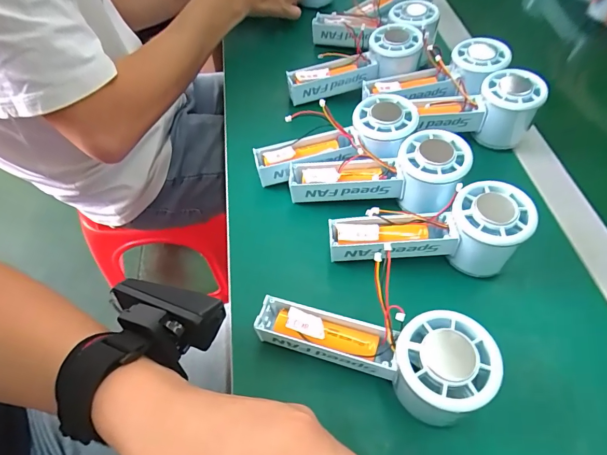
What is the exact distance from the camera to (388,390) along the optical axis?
260mm

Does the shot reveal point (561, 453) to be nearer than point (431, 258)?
Yes

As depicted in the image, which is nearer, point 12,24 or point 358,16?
point 12,24

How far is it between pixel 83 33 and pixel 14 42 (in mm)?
60

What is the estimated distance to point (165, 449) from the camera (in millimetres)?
180

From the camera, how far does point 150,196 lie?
62.1cm

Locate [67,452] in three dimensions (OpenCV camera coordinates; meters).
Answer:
(-0.224, 0.214, 0.365)

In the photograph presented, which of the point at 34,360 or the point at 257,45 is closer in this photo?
the point at 34,360

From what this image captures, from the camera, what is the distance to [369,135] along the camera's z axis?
13.29 inches

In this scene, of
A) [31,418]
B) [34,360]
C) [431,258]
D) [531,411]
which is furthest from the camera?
[31,418]

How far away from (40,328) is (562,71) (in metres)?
0.779

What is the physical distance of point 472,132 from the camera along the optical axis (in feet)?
1.307

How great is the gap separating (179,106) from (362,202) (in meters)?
0.461

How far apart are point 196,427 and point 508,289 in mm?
254

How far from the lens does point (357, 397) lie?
0.863ft

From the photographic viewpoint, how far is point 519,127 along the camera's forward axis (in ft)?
1.257

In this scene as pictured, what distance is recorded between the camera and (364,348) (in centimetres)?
25.1

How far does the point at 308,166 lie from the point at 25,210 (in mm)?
1838

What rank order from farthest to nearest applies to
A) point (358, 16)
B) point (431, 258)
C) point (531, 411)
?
1. point (358, 16)
2. point (431, 258)
3. point (531, 411)

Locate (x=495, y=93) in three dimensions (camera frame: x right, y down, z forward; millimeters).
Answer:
(182, -127, 363)

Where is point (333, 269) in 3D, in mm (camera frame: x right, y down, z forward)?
(26, 35, 324)

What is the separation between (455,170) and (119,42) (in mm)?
440

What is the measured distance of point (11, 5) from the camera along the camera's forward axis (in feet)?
1.031
